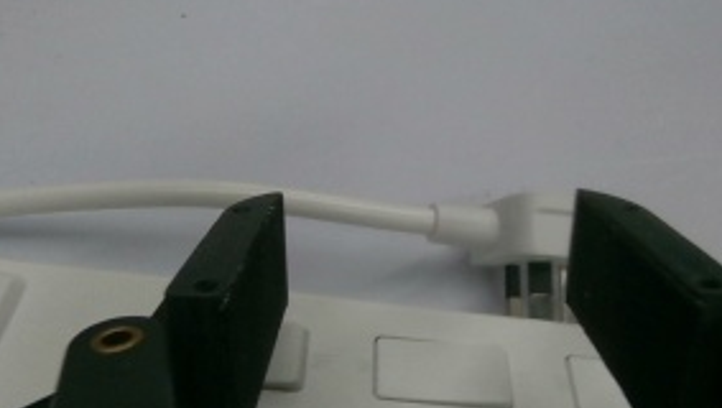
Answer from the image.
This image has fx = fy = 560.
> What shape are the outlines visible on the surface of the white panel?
Rectangles with rounded corners
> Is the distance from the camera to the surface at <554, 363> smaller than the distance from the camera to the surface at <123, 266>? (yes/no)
yes
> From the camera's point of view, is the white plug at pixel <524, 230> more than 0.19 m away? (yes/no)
no
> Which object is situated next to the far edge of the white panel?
A white plug with an attached cable is next to the far edge of the panel.
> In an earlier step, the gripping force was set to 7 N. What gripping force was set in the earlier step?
7 N
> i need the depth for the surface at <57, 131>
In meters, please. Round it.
Around 0.17 m.
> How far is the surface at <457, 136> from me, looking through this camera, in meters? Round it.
Close to 0.20 m.
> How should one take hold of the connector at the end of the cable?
It should be held firmly by its solid body rather than pulled by the cable.
